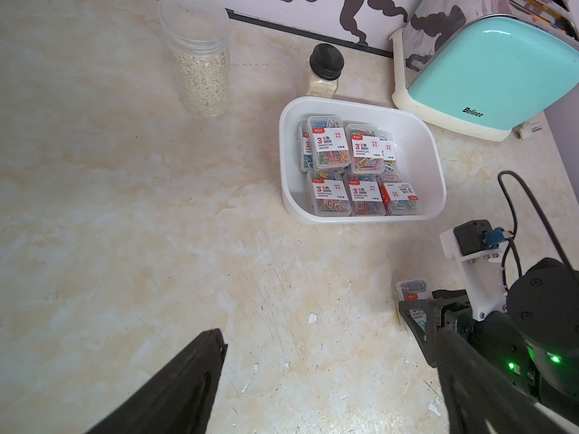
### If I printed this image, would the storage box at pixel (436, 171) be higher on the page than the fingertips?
yes

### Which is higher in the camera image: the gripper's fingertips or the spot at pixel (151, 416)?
the gripper's fingertips

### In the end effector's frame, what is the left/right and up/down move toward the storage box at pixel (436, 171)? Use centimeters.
right: 17.3 centimeters and down: 4.2 centimeters

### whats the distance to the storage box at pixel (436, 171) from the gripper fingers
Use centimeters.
35.0 centimeters

